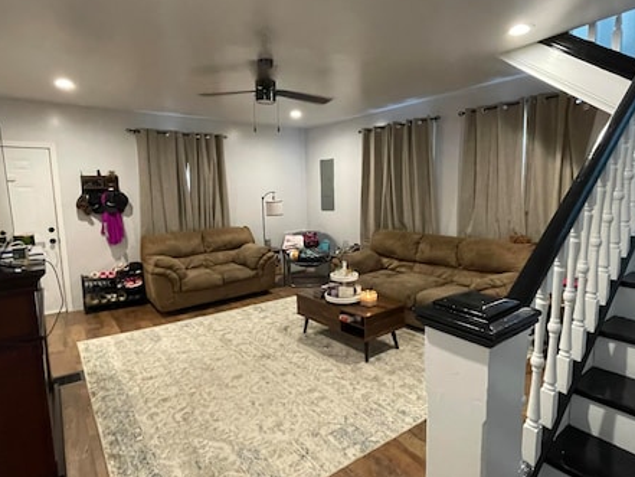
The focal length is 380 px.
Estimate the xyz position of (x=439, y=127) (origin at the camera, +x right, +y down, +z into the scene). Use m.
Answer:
(1.59, -1.44, 4.87)

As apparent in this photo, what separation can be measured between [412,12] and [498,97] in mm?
2314

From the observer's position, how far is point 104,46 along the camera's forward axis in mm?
2878

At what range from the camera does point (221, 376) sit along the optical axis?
122 inches

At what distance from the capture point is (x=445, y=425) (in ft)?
3.37

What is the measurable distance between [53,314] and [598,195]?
567 centimetres

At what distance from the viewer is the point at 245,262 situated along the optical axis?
17.9 ft

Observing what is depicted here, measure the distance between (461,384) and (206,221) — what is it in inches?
209

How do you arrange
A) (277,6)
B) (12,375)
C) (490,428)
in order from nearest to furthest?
(490,428) → (12,375) → (277,6)

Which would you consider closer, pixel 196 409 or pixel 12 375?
pixel 12 375

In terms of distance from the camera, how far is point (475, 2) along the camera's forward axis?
2237 mm

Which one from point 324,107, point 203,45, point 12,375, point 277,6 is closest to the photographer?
point 12,375

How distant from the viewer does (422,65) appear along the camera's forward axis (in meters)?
3.44

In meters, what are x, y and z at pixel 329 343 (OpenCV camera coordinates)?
(0.12, 1.00, 3.65)

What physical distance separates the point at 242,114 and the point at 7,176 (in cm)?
291

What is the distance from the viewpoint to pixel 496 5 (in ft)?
7.43

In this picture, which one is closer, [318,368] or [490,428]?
[490,428]

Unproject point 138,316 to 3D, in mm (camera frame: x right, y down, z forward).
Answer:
(-2158, 941, 4730)

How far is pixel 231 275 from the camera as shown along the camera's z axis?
504 centimetres

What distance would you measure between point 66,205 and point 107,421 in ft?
11.1

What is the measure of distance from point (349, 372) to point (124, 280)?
3476 millimetres

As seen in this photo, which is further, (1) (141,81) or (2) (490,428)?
(1) (141,81)

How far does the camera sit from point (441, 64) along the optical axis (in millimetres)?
3395
